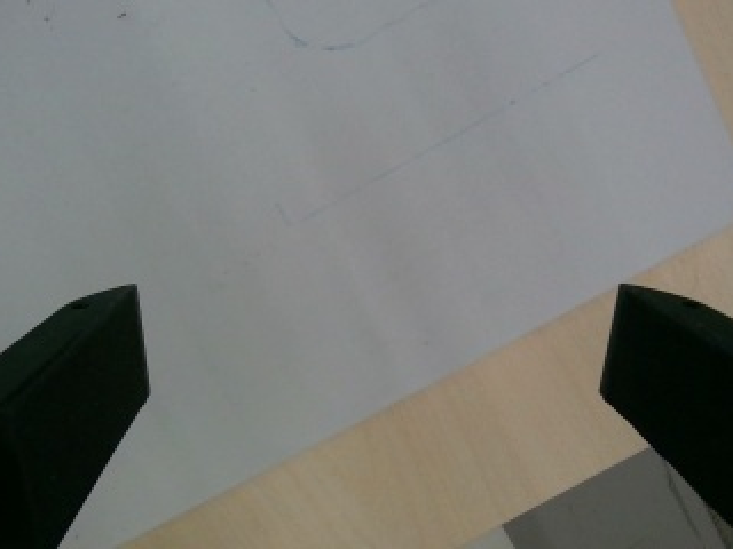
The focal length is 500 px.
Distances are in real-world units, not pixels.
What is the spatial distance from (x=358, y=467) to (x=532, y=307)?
15.8 centimetres

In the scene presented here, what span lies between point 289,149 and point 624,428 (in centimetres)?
29.5

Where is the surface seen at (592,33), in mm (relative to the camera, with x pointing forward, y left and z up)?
(329, -143, 155)

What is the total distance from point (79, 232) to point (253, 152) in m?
0.122

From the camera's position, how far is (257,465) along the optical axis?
0.326 metres

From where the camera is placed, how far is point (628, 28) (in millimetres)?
332

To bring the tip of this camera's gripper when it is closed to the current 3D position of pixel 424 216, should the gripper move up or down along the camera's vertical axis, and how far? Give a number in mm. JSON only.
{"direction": "up", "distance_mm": 46}

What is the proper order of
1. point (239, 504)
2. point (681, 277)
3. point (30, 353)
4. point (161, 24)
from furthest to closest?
point (681, 277), point (239, 504), point (161, 24), point (30, 353)

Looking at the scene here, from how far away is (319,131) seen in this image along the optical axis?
1.027ft

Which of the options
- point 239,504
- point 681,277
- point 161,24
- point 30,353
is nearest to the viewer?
point 30,353

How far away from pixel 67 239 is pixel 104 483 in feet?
0.536

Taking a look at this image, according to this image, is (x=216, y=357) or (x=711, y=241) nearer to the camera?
(x=216, y=357)

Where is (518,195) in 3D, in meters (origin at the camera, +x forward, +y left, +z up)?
(0.332, -0.098, 0.051)

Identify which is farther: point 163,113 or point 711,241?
point 711,241

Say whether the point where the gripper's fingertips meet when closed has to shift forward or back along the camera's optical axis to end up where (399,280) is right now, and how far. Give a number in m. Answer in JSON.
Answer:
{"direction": "forward", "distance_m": 0.214}

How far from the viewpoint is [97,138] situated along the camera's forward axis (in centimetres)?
29.7

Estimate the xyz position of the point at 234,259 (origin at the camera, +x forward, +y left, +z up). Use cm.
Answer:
(31.3, 8.5, 1.0)

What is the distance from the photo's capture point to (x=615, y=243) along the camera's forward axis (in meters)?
0.342

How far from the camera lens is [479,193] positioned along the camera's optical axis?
1.078 feet

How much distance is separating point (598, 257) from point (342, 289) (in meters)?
0.171

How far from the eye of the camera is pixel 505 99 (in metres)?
0.326

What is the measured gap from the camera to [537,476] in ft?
1.148

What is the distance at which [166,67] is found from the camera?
0.298m

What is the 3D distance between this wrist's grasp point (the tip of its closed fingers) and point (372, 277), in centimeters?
21.2

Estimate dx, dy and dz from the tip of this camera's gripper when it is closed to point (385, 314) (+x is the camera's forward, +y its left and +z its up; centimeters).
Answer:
(21.5, -1.2, -1.8)

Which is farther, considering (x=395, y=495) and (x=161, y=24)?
(x=395, y=495)

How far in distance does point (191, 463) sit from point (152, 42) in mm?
271
